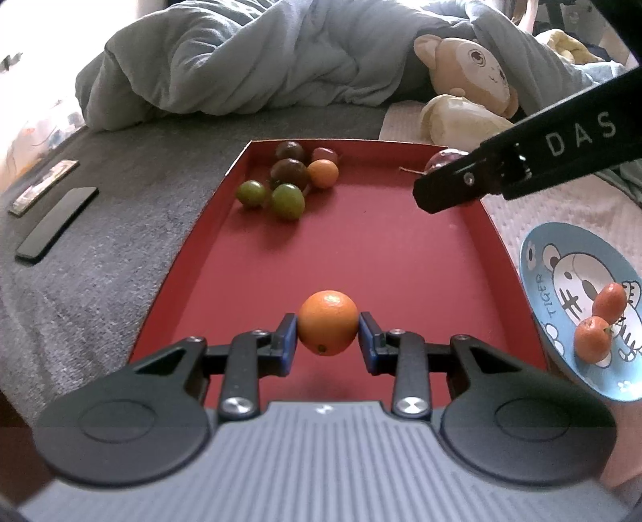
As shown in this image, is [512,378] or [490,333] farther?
[490,333]

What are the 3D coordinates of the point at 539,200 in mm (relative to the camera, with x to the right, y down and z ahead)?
(275, -62, 308)

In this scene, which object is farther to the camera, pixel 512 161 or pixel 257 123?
pixel 257 123

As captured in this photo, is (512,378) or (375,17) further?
(375,17)

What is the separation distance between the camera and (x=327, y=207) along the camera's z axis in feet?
0.924

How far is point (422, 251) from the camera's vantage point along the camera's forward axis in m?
0.240

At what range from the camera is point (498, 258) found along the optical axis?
0.199 meters

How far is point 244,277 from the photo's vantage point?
222mm

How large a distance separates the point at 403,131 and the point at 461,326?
0.321m

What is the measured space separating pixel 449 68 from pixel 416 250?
0.373 meters

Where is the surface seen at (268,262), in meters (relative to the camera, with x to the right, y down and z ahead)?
(-0.045, 0.010, 0.234)

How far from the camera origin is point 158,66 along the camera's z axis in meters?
0.376

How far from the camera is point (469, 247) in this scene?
24.1cm

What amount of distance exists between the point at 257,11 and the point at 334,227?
55.2cm

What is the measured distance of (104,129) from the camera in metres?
0.488

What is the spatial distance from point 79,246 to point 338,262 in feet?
0.901

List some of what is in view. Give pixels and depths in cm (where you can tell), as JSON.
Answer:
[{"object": "red tray", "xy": [209, 225], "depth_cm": 24.0}, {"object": "red fruit", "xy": [443, 159]}]

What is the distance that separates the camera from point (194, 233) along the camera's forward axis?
8.49 inches
